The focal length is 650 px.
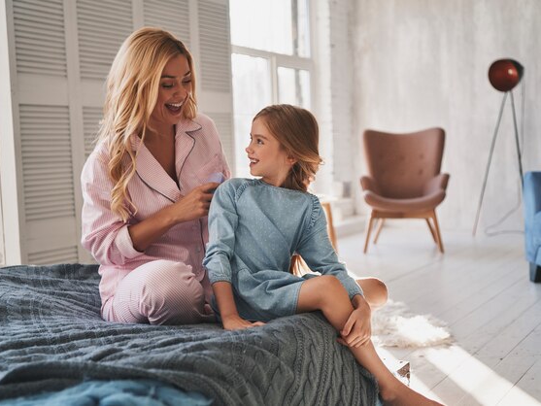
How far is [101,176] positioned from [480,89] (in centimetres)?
459

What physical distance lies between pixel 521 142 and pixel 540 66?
64cm

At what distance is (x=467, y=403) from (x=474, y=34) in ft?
14.2

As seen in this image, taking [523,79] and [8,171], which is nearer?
[8,171]

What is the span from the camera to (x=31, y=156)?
10.3ft

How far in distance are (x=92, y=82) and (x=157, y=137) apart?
1.53 meters

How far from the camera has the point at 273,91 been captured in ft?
18.2

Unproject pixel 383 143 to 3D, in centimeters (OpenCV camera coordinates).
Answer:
(95, -50, 551)

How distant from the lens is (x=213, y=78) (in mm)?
4161

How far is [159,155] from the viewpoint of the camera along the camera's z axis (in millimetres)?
2038

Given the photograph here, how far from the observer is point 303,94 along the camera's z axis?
19.9ft

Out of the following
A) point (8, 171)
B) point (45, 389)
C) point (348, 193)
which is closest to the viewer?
point (45, 389)

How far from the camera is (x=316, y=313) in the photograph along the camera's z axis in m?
1.62

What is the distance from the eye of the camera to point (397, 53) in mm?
6149

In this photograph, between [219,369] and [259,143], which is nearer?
[219,369]

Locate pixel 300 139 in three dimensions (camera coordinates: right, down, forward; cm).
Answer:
(8, -18, 183)

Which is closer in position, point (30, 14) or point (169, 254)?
point (169, 254)

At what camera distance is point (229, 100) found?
4.29 metres

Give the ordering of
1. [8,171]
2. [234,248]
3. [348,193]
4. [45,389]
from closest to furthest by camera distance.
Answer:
[45,389], [234,248], [8,171], [348,193]

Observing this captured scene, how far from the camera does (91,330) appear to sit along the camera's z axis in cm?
146

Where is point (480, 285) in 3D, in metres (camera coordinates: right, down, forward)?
(1.23, 0.48, 3.81)

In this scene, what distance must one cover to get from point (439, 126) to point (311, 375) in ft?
16.0

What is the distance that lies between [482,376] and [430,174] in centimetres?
309
